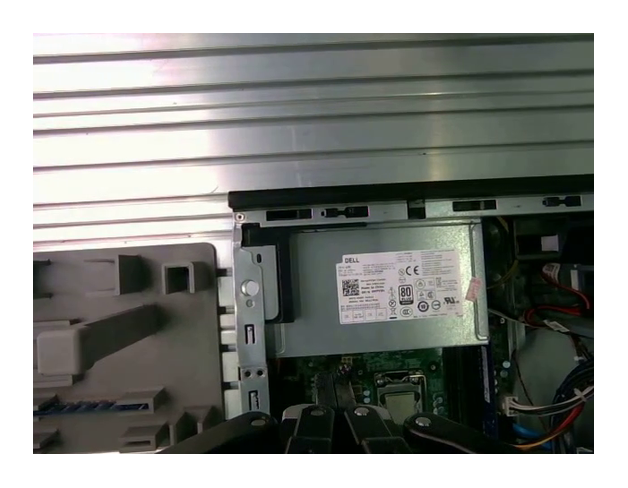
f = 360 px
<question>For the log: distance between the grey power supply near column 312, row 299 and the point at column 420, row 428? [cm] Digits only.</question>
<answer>12.3</answer>
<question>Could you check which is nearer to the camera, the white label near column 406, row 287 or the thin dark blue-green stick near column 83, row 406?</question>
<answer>white label</answer>
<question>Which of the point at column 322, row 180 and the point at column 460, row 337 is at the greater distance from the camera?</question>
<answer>point at column 322, row 180</answer>
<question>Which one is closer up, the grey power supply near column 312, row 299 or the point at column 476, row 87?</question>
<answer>grey power supply near column 312, row 299</answer>
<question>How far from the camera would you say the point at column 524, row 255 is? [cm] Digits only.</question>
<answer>22.5</answer>
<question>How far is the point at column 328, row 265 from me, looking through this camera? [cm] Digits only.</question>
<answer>21.9</answer>
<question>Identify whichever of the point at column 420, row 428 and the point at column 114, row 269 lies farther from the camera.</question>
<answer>point at column 114, row 269</answer>
